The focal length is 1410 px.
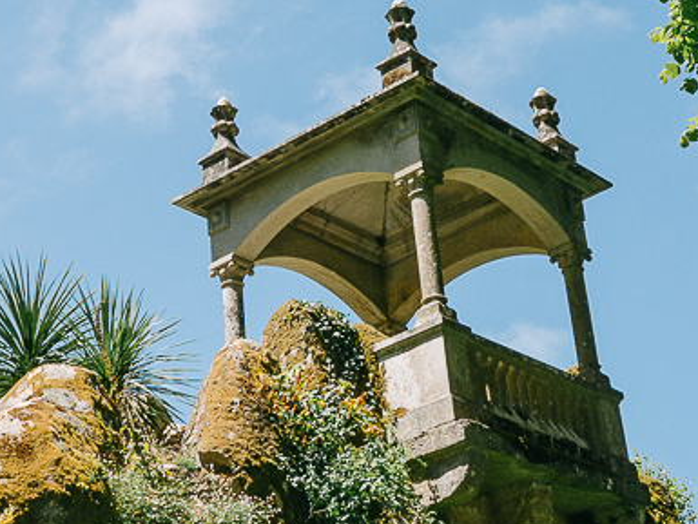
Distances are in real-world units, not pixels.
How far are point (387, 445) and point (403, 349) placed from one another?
3.04ft

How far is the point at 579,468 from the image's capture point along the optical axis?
524 inches

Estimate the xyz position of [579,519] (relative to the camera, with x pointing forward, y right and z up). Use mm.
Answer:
(13860, 2152, -2445)

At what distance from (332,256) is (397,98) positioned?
3.89 m

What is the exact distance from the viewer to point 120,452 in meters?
11.0

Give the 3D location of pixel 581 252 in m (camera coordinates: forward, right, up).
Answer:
(15.40, 2.41, 0.10)

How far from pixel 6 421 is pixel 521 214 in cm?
692

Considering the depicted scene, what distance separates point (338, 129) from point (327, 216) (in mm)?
2927

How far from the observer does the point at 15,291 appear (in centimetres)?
1371

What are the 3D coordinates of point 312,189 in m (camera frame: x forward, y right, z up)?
(14.21, -0.37, 0.72)

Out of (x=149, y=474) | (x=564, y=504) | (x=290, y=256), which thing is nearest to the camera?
(x=149, y=474)

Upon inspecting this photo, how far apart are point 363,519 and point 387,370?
1678 mm

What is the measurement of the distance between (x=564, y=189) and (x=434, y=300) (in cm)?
321

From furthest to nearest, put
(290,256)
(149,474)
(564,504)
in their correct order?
(290,256)
(564,504)
(149,474)

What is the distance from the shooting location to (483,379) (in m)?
12.9

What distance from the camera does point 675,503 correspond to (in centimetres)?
1559

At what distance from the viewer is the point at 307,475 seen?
11675 millimetres

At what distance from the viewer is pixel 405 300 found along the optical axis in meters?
17.6

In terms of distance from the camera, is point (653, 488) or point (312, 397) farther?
point (653, 488)

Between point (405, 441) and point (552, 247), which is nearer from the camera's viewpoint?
point (405, 441)

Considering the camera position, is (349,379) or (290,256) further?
(290,256)

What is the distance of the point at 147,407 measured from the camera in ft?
40.8

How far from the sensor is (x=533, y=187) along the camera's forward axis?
14956 mm
